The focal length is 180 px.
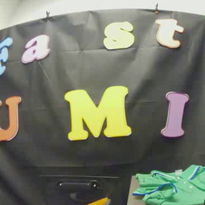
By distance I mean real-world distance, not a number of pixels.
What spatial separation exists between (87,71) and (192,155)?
2.757ft

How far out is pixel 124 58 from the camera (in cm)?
103.7

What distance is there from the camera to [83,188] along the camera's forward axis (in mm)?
633

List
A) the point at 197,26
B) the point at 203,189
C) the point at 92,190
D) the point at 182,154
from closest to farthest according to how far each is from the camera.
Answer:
the point at 203,189 → the point at 92,190 → the point at 182,154 → the point at 197,26

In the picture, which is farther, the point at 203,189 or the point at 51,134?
the point at 51,134

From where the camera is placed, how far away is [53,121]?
1043 millimetres

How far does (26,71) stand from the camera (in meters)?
1.14

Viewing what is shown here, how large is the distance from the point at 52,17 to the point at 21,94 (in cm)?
68.3

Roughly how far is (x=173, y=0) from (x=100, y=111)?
112.4 cm

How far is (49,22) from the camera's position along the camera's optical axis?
1.19 metres

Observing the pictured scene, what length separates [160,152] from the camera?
3.020 ft

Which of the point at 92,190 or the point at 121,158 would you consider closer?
the point at 92,190

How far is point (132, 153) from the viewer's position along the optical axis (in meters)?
0.94

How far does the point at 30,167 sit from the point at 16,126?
0.31 m

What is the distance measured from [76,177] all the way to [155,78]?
72.9 cm

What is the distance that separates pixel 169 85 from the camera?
0.97 meters

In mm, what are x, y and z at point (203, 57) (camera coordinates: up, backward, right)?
(358, -967, 599)

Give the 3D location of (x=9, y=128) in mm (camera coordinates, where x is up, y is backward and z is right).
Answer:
(-160, -1099, -669)

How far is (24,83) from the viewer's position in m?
1.12

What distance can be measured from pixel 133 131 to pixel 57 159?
50.0cm

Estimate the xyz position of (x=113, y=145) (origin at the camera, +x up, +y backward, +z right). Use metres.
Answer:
(-0.269, -0.966, 0.056)

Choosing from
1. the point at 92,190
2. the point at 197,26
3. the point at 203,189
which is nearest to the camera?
the point at 203,189
